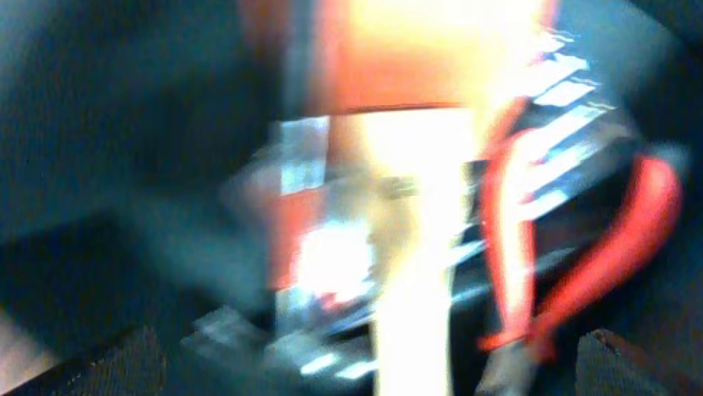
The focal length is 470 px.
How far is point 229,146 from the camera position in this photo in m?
0.18

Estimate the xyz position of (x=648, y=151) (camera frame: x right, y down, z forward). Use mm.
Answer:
(104, -16, 159)

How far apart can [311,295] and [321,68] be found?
0.08 metres

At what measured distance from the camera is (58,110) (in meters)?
0.14

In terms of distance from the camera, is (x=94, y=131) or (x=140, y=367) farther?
(x=94, y=131)

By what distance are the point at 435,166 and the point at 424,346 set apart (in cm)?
6.0

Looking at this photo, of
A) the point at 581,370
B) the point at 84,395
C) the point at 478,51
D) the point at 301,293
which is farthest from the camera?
the point at 301,293

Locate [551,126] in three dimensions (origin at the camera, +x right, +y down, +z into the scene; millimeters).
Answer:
(69, -25, 159)

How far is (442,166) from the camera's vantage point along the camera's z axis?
5.67 inches

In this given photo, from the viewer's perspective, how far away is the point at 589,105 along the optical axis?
159 millimetres

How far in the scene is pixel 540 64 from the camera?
159mm

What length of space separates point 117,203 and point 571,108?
179mm

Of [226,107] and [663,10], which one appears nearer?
[663,10]

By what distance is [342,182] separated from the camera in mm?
151

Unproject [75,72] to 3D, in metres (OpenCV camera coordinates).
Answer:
(-0.081, -0.037, 0.139)

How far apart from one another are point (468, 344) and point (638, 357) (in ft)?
0.32

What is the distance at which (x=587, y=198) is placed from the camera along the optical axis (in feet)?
0.53

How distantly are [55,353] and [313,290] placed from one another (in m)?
0.08

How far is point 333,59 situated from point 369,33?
0.045 ft

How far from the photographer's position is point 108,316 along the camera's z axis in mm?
163

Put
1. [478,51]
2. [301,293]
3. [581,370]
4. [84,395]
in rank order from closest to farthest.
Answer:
[84,395]
[581,370]
[478,51]
[301,293]

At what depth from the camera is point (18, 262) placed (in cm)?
15.6
